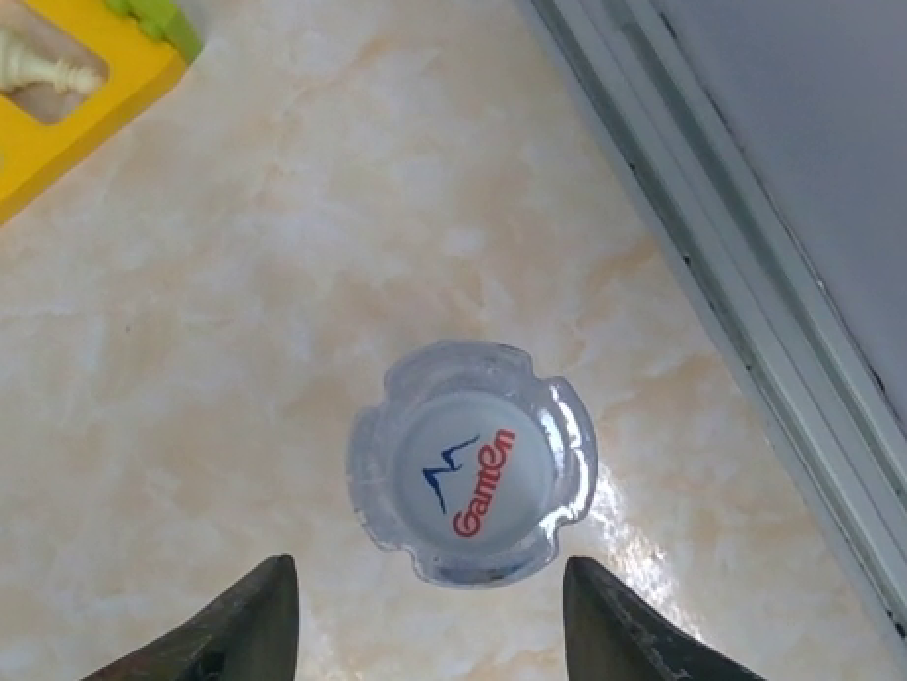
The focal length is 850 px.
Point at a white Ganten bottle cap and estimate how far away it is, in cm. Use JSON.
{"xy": [473, 449], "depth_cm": 15.8}
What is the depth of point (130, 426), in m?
0.341
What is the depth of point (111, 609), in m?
0.342
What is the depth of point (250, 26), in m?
0.341
